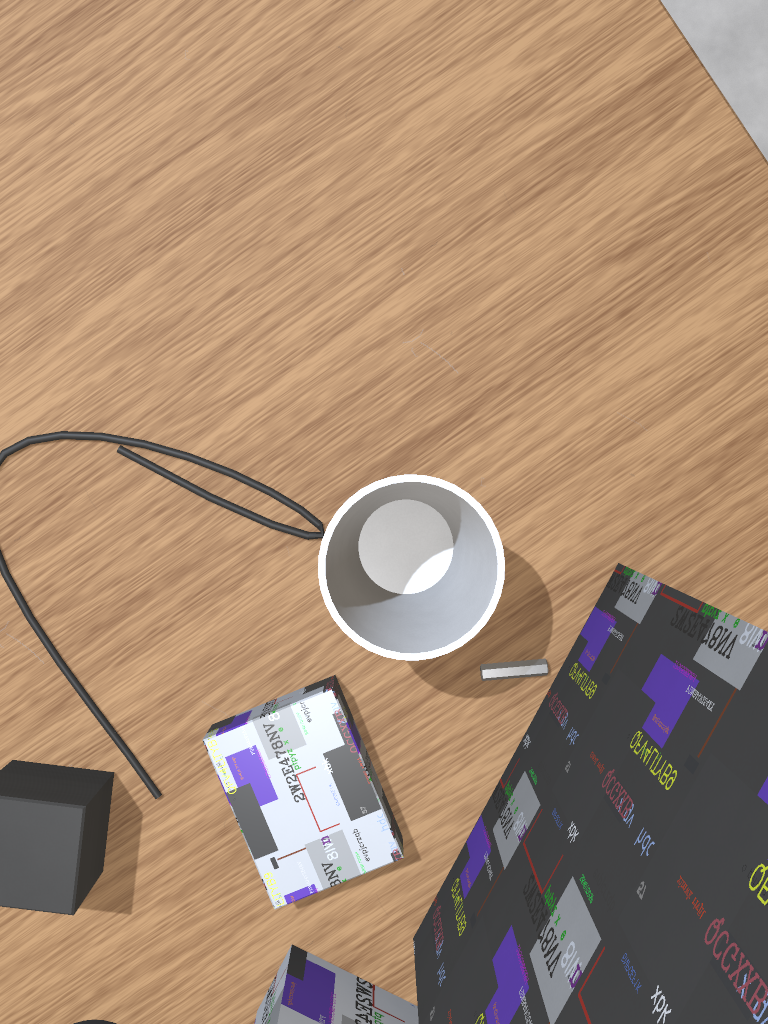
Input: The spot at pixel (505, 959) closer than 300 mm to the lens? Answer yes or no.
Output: No
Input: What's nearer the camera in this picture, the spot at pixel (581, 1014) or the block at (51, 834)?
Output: The spot at pixel (581, 1014)
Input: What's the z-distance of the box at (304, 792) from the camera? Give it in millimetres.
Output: 490 mm
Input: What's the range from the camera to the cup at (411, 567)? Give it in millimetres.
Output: 509 mm
